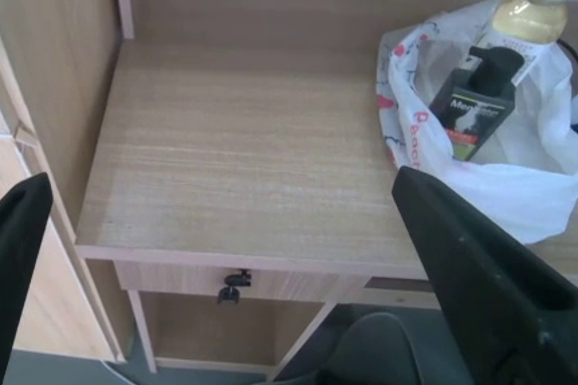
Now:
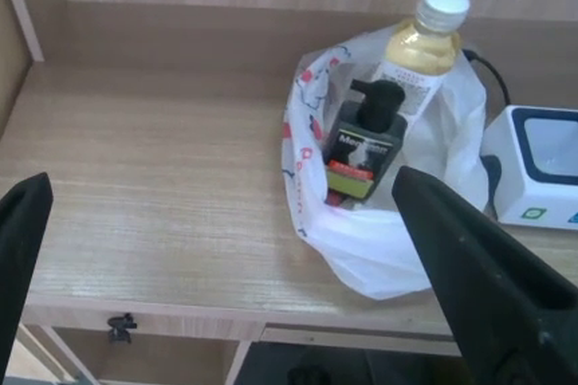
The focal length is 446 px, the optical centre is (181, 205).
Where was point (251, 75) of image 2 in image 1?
[334, 53]
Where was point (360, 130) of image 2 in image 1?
[473, 95]
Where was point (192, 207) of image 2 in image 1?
[299, 172]
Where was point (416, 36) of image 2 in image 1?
[527, 6]
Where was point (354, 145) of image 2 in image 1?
[465, 109]
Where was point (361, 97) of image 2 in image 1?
[476, 63]
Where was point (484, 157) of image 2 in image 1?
[575, 125]
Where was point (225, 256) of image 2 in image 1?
[339, 216]
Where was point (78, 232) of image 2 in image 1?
[196, 194]
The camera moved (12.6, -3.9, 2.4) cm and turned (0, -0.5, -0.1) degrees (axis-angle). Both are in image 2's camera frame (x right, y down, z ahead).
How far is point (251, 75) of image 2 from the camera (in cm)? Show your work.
In image 1: (334, 53)
Lens distortion: small
With the camera's turn undone = (334, 53) rotated by (0, 0.5, 0.1) degrees = (339, 53)
Disparity in x = 339 - 251 = 88 px
Pixels from centre = 339 - 181 = 158 px
Depth = (focal length * move right - pixels from centre * move ahead) / disparity = (446 * 12.6 - 158 * 2.4) / 88 = (5619.6 - 379.2) / 88 = 5240.4 / 88 = 59.5 cm
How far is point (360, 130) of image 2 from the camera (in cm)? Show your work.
In image 1: (473, 95)
Lens distortion: small
With the camera's turn undone = (473, 95) rotated by (0, 0.5, 0.1) degrees = (479, 95)
Disparity in x = 479 - 360 = 119 px
Pixels from centre = 479 - 181 = 298 px
Depth = (focal length * move right - pixels from centre * move ahead) / disparity = (446 * 12.6 - 298 * 2.4) / 119 = (5619.6 - 715.2) / 119 = 4904.4 / 119 = 41.2 cm
